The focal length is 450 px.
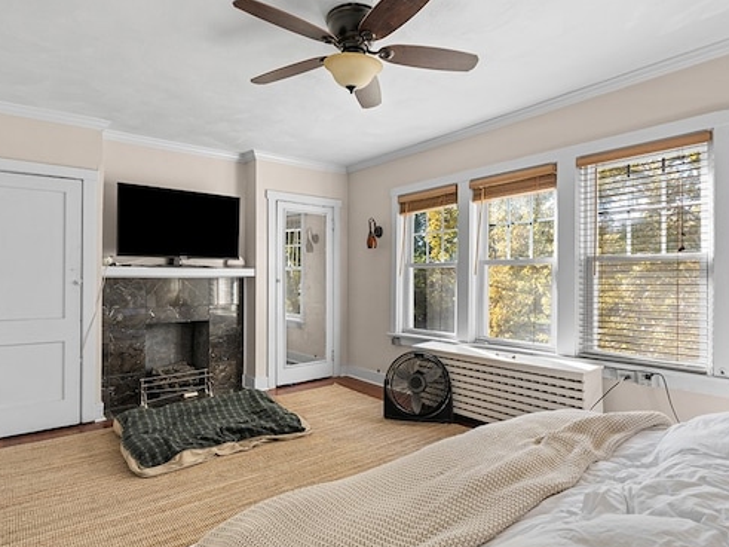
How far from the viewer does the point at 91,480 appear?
266 cm

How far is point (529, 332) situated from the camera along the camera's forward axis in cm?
366

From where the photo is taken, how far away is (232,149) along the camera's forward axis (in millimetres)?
4596

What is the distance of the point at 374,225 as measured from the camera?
500 cm

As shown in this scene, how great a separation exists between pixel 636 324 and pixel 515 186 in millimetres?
1355

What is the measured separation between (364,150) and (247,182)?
1.30 meters

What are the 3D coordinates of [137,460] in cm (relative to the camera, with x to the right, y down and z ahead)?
(-141, 116, 280)

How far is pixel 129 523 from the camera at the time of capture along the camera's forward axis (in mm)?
2222

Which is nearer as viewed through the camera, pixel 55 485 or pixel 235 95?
pixel 55 485

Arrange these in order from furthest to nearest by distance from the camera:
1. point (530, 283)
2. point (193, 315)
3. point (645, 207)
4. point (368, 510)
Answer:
point (193, 315) > point (530, 283) > point (645, 207) > point (368, 510)

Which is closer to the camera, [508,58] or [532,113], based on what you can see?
[508,58]

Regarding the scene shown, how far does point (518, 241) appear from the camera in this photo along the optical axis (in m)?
3.75

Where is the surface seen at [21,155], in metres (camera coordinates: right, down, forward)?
(-2.63, -0.91, 3.41)

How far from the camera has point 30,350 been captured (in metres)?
3.44

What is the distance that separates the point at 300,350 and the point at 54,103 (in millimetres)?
3188

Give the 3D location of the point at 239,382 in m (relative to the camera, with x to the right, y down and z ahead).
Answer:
(-1.31, 1.14, 4.74)

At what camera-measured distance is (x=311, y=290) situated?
16.9ft

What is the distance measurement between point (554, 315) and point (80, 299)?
3753 mm

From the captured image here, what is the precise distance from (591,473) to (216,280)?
390 cm

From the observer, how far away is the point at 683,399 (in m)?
2.77

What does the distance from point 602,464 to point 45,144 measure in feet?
13.7

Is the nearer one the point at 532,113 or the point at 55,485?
the point at 55,485

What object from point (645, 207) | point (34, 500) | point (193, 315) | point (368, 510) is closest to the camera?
point (368, 510)
